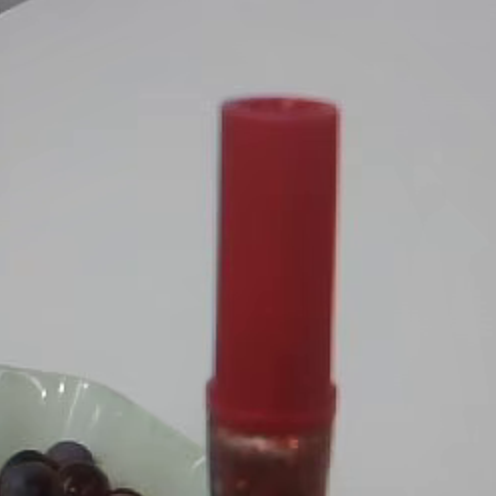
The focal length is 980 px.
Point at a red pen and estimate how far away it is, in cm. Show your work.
Position in the image: (273, 393)
Edge pixels: (211, 474), (327, 476)
Apparent span = sqrt((327 - 211)**2 + (476 - 474)**2) = 116 px
Physical span ~ 1.2 cm
Distance = focal length * physical span / apparent span = 980 * 1.2 / 116 = 10.1 cm
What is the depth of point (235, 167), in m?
0.09
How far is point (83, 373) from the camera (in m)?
0.46
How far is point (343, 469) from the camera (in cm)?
40.5
